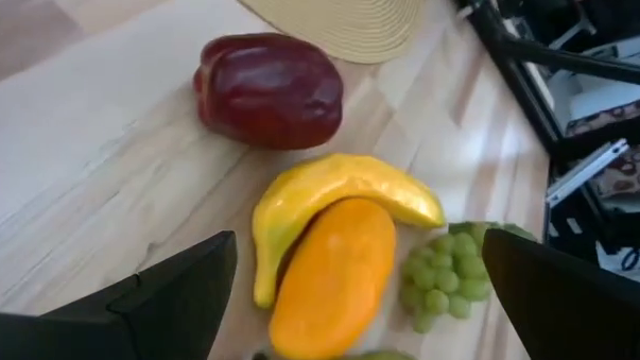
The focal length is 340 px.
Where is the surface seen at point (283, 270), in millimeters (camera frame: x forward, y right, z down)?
(201, -21, 53)

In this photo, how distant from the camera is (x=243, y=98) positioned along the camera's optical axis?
0.582 ft

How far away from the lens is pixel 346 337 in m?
0.171

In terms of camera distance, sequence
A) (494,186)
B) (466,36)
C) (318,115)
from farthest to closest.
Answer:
(466,36), (494,186), (318,115)

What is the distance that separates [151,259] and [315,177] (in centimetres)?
9.9

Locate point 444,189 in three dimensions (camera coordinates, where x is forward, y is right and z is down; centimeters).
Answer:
(36.0, 13.1, 1.0)

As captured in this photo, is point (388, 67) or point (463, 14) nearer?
point (388, 67)

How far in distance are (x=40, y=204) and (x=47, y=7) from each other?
0.324ft

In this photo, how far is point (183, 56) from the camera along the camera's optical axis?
211mm

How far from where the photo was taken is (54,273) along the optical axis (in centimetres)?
14.8

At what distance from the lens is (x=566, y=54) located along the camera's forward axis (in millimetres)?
509

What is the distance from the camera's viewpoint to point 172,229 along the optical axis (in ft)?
0.598

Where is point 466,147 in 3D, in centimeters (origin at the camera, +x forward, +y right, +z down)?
(41.5, 17.9, -4.0)

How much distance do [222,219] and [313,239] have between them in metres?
0.054

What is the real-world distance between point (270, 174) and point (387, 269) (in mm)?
96

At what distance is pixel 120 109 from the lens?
0.596ft

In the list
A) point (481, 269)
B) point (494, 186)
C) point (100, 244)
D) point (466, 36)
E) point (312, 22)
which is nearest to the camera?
point (100, 244)

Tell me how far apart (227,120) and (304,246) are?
0.082 meters

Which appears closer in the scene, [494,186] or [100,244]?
[100,244]

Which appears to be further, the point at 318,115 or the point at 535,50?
the point at 535,50

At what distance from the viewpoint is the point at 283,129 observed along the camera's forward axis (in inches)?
7.54

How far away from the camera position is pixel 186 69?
21.1 centimetres

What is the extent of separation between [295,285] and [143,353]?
12.3cm
